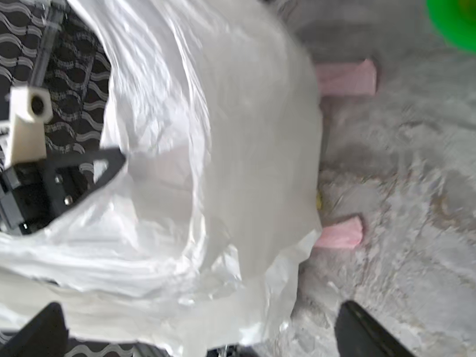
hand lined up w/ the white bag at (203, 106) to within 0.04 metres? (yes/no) yes
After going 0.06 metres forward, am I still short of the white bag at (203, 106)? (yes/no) yes
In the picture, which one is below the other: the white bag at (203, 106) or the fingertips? the fingertips
